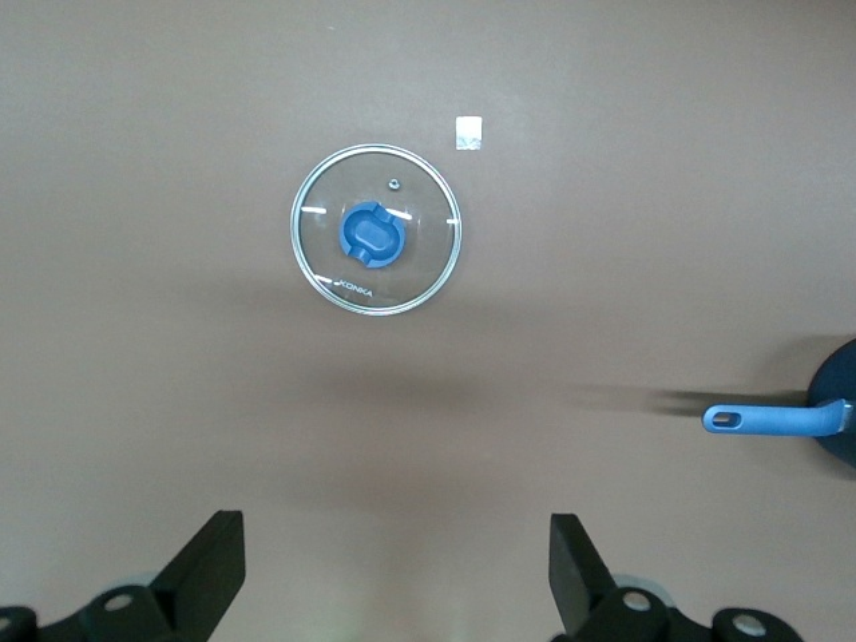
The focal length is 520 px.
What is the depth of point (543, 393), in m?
0.582
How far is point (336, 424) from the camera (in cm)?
58.4
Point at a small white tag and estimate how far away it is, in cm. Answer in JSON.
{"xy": [468, 130], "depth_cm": 51.1}
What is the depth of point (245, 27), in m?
0.483
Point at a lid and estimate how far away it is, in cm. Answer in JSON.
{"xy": [376, 229], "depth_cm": 47.8}
